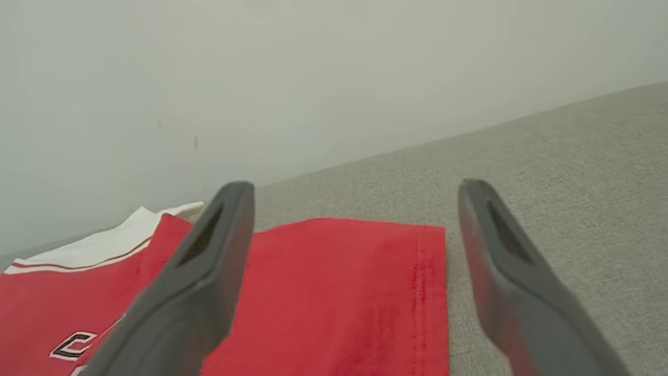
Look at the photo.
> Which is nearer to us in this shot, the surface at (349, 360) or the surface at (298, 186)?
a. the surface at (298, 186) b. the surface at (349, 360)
b
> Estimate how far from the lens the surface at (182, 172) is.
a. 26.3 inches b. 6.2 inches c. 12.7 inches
a
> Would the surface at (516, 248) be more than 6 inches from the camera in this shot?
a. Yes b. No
b
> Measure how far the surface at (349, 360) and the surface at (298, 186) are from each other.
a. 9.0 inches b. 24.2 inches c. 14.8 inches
a
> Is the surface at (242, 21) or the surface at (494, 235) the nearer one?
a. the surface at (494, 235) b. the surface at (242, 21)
a
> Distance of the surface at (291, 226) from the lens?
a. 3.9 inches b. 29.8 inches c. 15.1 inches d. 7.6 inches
c
